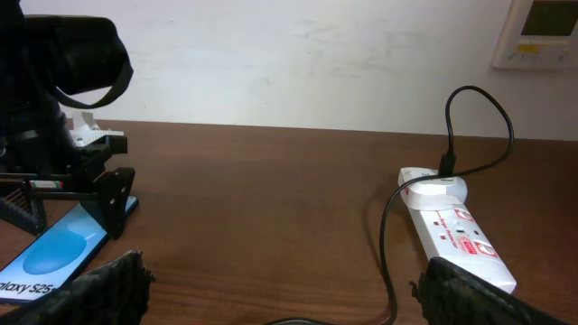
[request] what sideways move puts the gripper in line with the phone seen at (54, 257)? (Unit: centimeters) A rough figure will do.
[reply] For the phone seen at (54, 257): 24 centimeters to the left.
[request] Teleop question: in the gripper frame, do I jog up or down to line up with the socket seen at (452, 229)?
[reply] In the tool frame, the vertical direction toward the socket seen at (452, 229) is down.
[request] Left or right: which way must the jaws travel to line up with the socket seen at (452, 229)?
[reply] From what I can see, right.
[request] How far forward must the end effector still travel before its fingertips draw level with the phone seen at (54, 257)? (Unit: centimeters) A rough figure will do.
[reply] About 16 centimeters.
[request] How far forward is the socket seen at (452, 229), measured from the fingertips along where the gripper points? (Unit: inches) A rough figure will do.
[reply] 7 inches ahead.
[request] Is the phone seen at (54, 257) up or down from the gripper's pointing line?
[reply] To aim directly at the phone seen at (54, 257), the end effector must shift, in its own frame, down.
